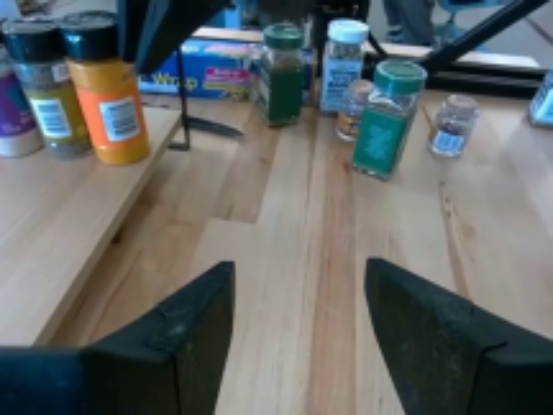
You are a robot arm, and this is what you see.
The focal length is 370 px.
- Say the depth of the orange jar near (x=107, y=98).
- 27.1 cm
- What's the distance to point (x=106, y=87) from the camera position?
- 26.6 cm
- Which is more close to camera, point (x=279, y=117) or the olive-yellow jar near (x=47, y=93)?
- the olive-yellow jar near (x=47, y=93)
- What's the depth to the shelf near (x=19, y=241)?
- 24.7 cm
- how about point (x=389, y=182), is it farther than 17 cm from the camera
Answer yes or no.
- yes
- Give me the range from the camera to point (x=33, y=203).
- 27.4 cm
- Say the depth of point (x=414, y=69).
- 34.1 cm
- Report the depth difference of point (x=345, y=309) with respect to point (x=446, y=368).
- 21.0 cm
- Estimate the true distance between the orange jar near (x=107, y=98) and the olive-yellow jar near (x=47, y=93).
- 4.9 cm
